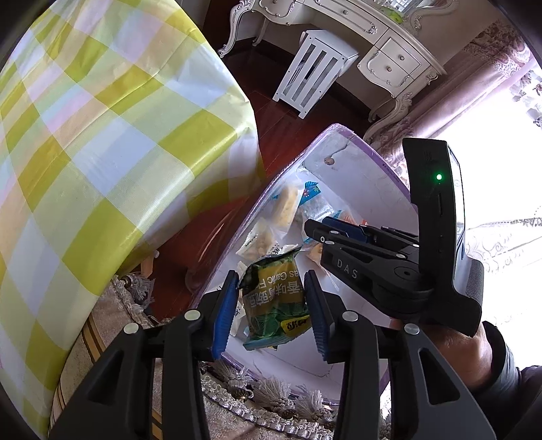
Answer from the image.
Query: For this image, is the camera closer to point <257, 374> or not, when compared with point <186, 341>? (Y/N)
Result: N
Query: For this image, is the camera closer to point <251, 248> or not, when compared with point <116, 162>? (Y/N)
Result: N
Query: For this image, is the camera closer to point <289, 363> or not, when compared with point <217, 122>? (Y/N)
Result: N
